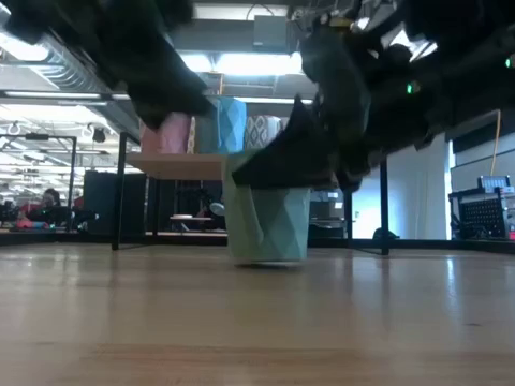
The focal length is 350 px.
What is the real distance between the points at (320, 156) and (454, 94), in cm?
9.3
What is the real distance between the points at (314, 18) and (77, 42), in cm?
19.3
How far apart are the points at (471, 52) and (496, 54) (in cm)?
1.4
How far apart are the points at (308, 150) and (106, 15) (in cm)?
17.4
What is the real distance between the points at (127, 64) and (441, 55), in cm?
21.8
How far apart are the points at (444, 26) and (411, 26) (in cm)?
2.1
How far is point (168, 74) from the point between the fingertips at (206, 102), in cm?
3.4
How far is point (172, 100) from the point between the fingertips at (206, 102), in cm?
3.9
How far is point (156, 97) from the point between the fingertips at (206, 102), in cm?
5.6
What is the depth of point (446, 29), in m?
0.231
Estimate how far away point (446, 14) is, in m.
0.228
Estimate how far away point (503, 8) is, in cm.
23.9
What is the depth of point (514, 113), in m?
0.247
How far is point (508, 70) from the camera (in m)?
0.217
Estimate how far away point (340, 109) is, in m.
0.171
